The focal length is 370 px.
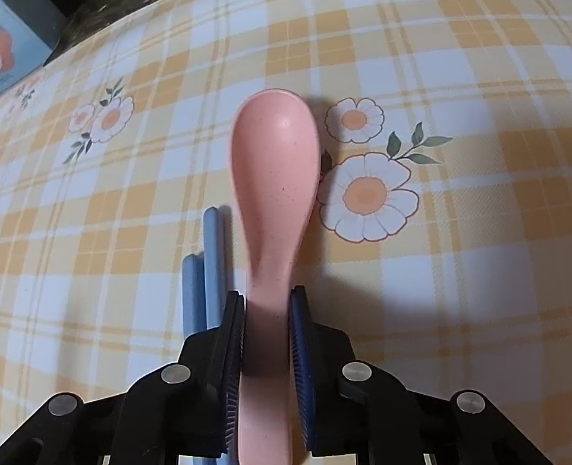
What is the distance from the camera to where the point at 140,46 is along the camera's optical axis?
0.786 ft

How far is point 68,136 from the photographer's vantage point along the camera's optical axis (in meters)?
0.229

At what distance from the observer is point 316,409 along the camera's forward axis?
0.238ft

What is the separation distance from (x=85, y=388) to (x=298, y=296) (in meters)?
0.115

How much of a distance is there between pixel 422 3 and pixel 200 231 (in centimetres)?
17.8

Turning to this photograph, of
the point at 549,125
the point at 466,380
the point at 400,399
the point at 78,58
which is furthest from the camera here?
the point at 78,58

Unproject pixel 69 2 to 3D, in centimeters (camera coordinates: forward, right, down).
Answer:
(40.0, -32.1, -34.4)

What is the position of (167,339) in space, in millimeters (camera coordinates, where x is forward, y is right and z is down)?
(143, -48, 45)

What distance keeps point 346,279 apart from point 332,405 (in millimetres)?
62

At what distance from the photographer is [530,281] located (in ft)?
0.358

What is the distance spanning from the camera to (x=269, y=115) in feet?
0.485

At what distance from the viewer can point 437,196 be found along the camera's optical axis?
132 millimetres

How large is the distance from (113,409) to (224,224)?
0.096 meters

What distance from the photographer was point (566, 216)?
112mm

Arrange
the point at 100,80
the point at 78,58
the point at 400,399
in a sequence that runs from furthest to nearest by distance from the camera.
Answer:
the point at 78,58, the point at 100,80, the point at 400,399

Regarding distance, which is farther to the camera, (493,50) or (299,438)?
(493,50)

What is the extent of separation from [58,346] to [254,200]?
0.426 feet

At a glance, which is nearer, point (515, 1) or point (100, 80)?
point (515, 1)

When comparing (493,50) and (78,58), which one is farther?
(78,58)

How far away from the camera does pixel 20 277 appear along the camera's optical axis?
18.9 centimetres

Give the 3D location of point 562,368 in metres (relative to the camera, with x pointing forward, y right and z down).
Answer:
(0.093, 0.096, 0.048)

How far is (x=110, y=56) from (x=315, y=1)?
17.3cm

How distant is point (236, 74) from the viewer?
0.634ft
